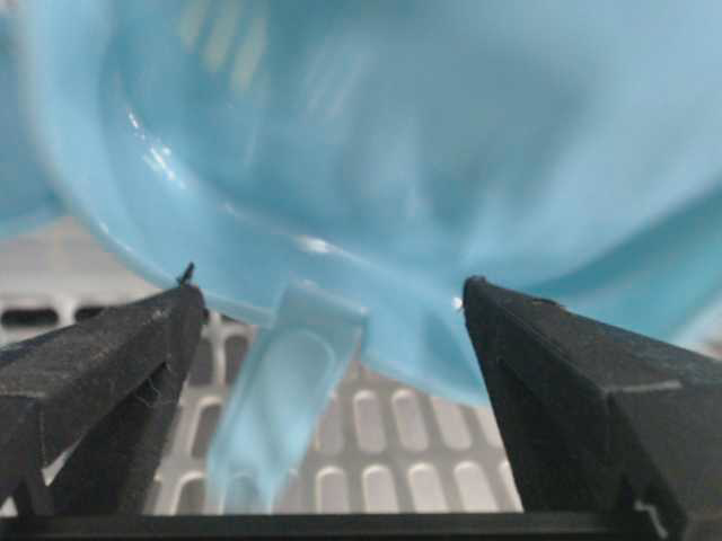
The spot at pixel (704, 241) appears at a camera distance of 23.7 cm.
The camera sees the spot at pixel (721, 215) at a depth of 23.1 cm.
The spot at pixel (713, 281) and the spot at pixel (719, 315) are 1.2 cm apart.
